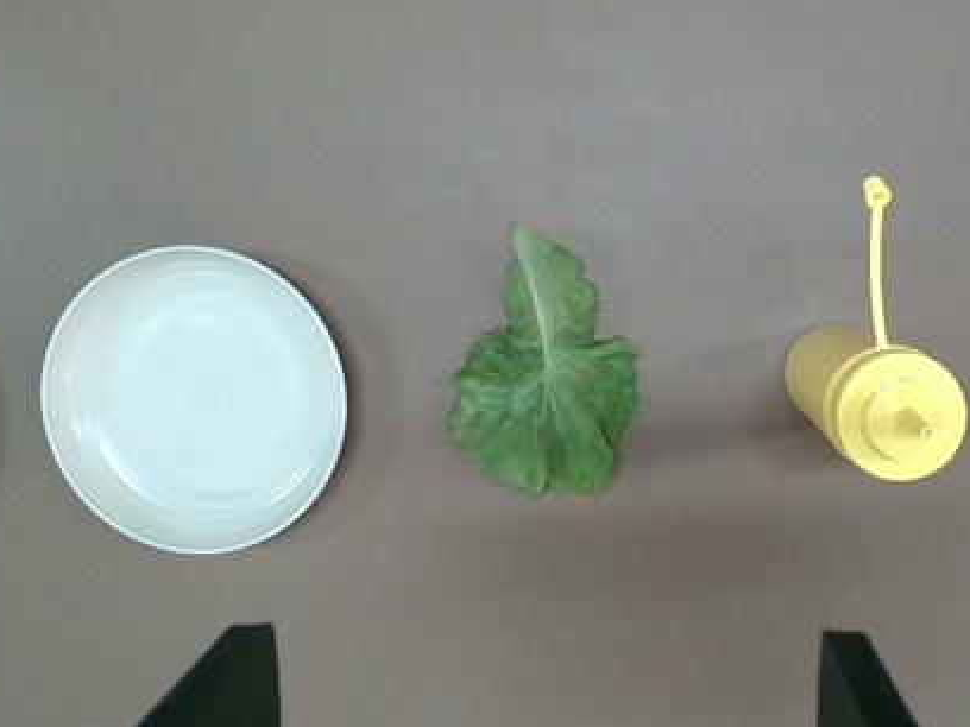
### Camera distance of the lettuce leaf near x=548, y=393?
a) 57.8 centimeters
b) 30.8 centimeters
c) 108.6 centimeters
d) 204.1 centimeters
a) 57.8 centimeters

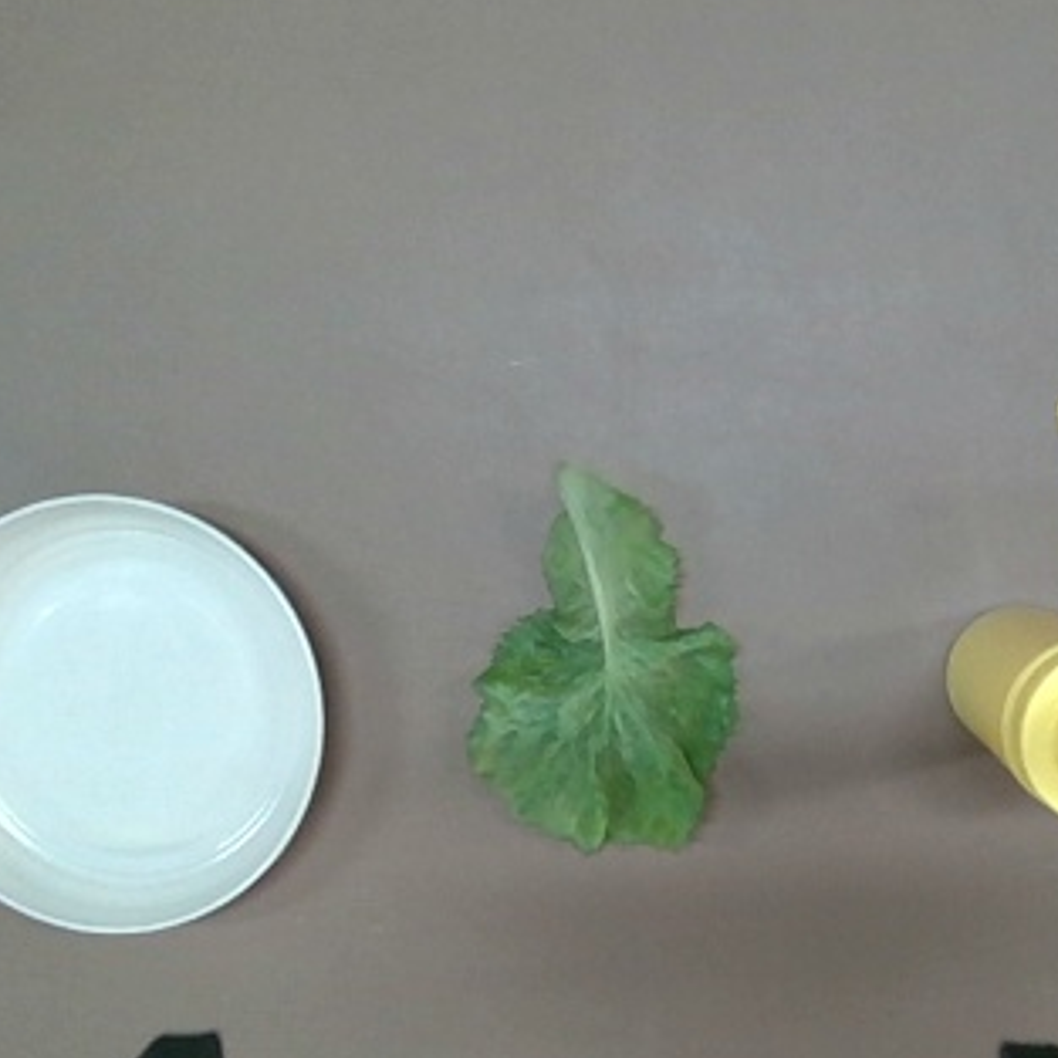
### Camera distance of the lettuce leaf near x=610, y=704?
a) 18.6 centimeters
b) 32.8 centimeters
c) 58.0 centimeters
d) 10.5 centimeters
c) 58.0 centimeters

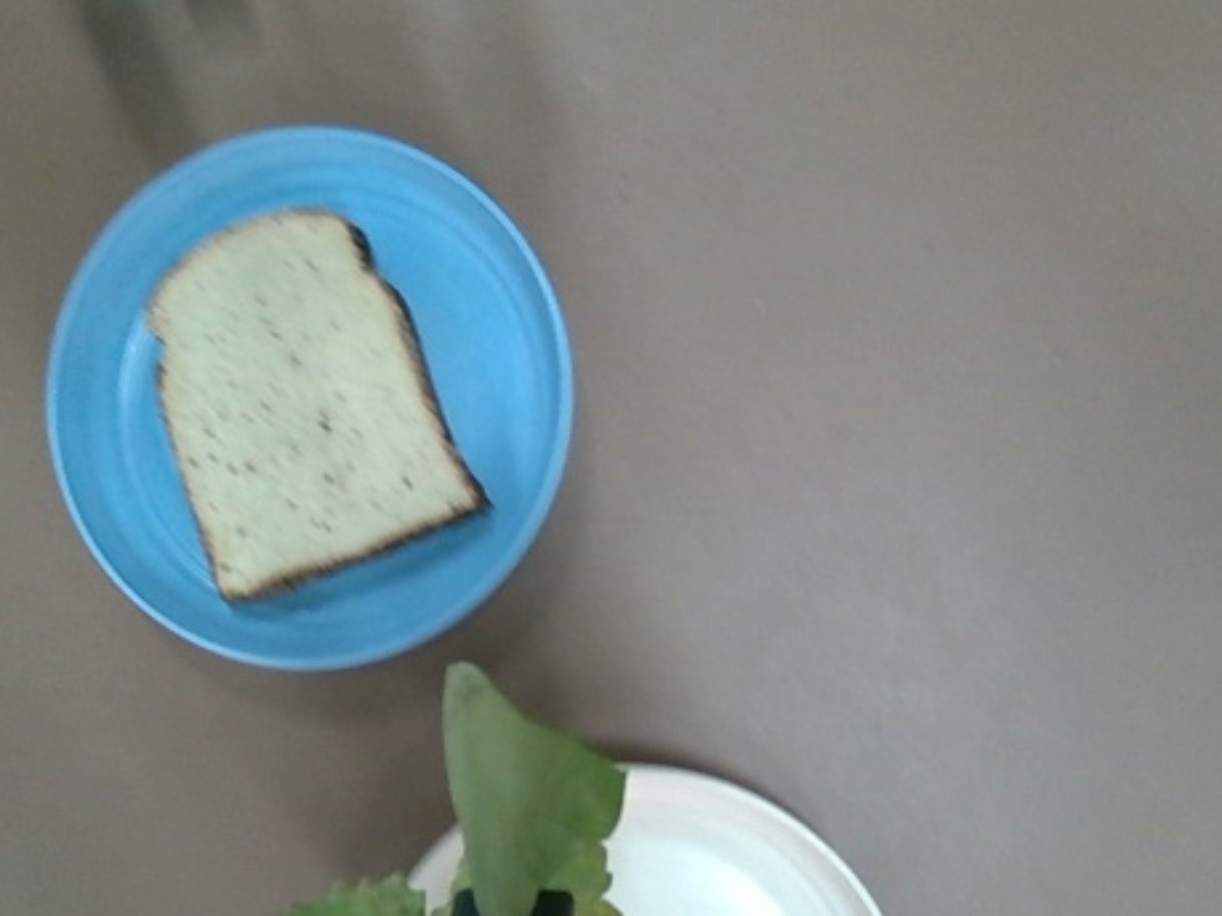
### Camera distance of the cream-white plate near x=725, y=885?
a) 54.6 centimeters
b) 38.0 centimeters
b) 38.0 centimeters

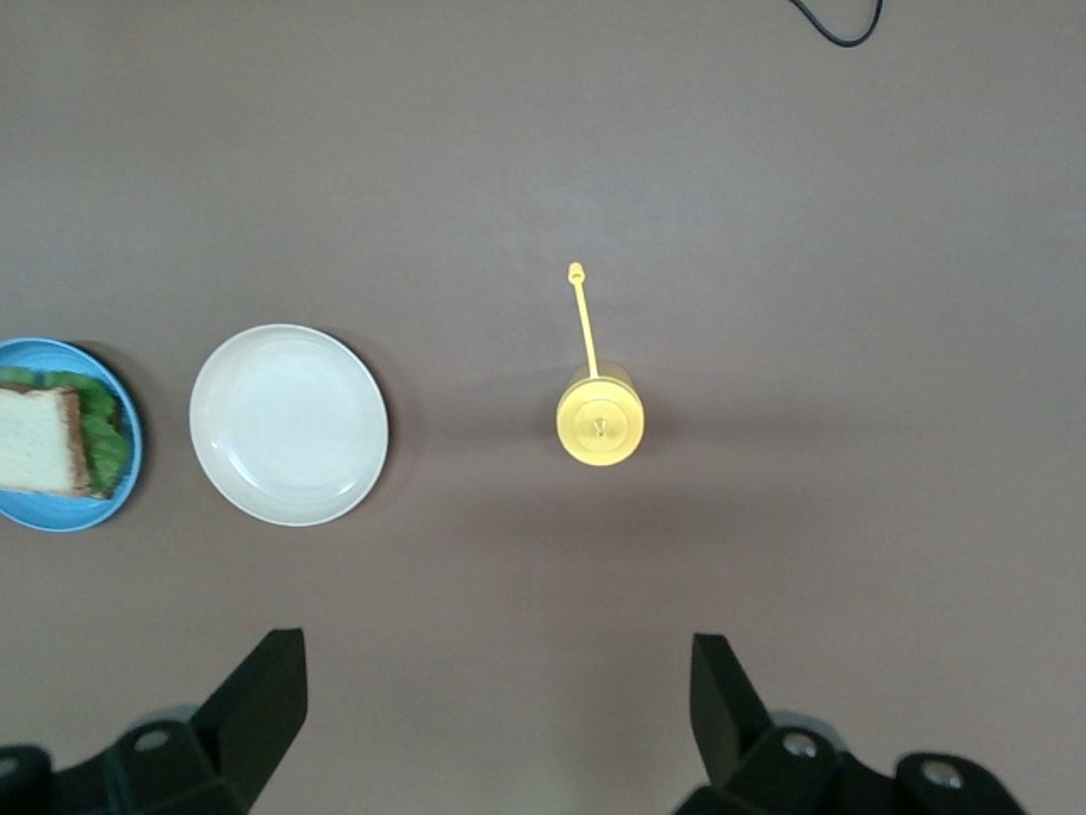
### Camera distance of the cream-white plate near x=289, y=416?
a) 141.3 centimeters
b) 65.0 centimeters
b) 65.0 centimeters

